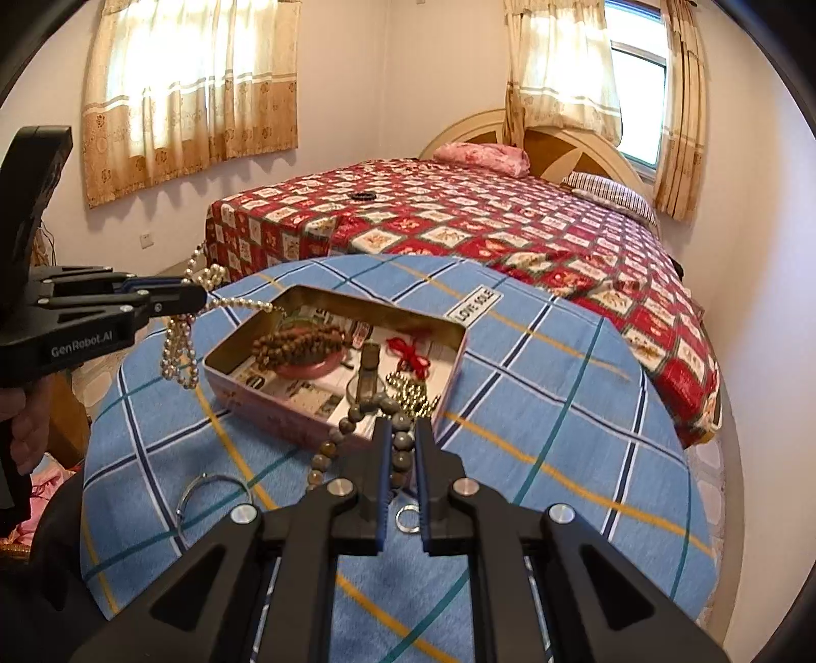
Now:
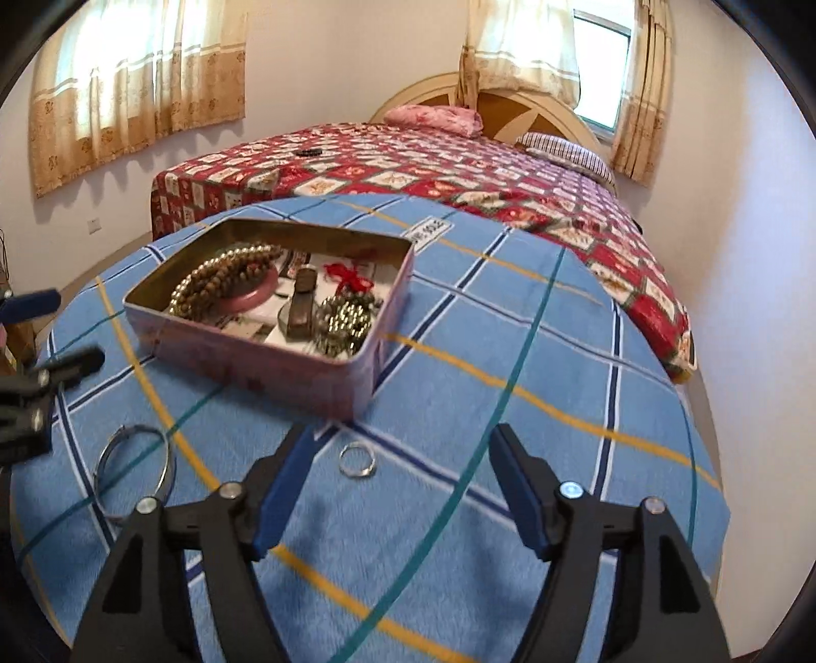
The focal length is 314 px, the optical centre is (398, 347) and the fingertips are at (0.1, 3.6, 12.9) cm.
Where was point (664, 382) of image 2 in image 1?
[675, 456]
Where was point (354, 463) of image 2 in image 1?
[408, 522]
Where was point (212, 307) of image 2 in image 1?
[284, 372]
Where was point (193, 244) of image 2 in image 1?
[264, 309]
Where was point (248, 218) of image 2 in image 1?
[315, 286]
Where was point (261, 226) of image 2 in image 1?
[328, 296]
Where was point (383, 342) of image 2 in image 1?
[437, 421]
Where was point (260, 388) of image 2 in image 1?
[333, 455]
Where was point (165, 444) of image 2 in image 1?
[246, 493]
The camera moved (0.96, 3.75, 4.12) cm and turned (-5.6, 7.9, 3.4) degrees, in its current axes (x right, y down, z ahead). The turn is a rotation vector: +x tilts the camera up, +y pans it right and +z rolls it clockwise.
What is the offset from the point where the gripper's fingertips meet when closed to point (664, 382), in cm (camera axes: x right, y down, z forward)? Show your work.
Same point in image 1: (675, 456)
Lens distortion: too large to triangulate
Depth by eye ≈ 19.7 cm
Right of the camera ≈ 23.2 cm
Down from the camera ≈ 3.0 cm
From the fingertips = (right, down, depth) - fingertips = (23.2, 3.0, 19.7) - (0.1, 3.6, 12.9) = (23.1, -0.6, 6.8) cm
Would closing now pinch that exact spot? no
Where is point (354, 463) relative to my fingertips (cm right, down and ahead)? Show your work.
Same point in image 1: (408, 522)
Lens distortion: too large to triangulate
Depth by eye ≈ 15.8 cm
Right of the camera ≈ -2.3 cm
Down from the camera ≈ 6.2 cm
From the fingertips = (right, down, depth) - fingertips = (-2.3, 6.2, 15.8) - (0.1, 3.6, 12.9) = (-2.4, 2.6, 2.9) cm
Would closing now pinch that exact spot? no
